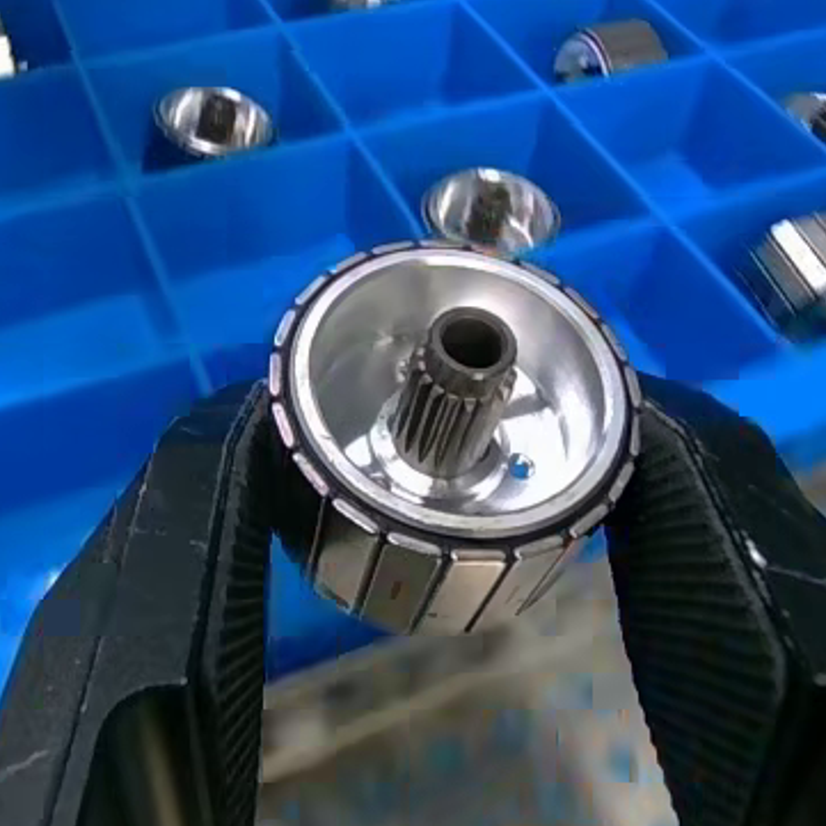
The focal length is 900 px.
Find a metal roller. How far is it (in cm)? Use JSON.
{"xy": [456, 396], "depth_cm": 8.1}
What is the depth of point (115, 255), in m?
0.199
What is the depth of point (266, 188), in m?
0.205
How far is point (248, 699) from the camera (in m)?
0.070
